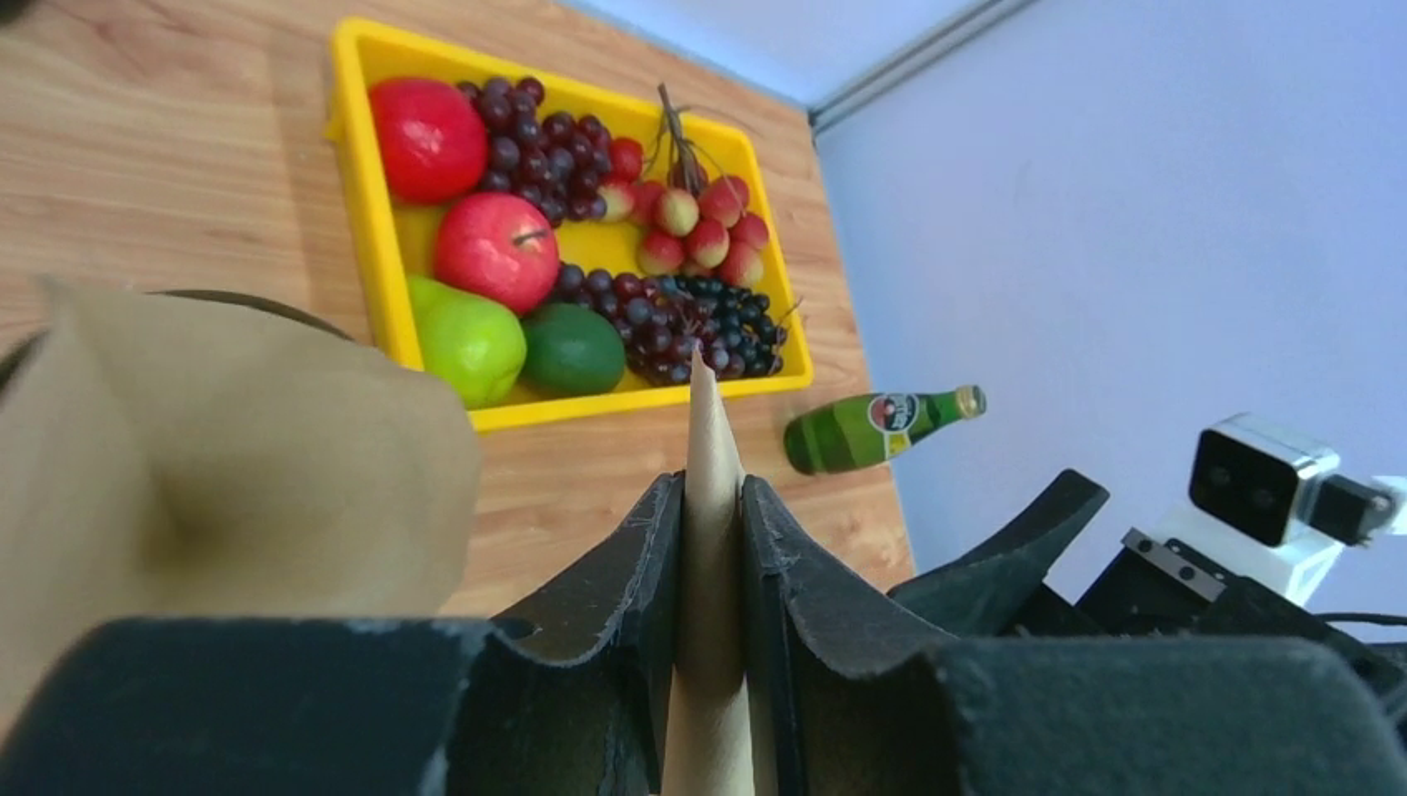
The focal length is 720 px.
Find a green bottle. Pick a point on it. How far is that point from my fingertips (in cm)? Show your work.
Where the fingertips would meet: at (709, 488), depth ≈ 14.9 cm
Green bottle: at (861, 430), depth ≈ 63.2 cm
Forward = object depth − fingertip depth = 63.2 − 14.9 = 48.3 cm
Right of the fingertips ≈ 12.9 cm
Down from the fingertips ≈ 0.5 cm
Straight-line distance = √(forward² + right² + down²) = √(48.3² + 12.9² + 0.5²) = 50.0 cm
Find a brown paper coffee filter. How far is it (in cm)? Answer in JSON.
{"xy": [241, 465], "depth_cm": 18.5}
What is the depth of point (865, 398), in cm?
64.4
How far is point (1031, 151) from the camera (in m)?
0.777
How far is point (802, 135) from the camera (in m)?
0.881
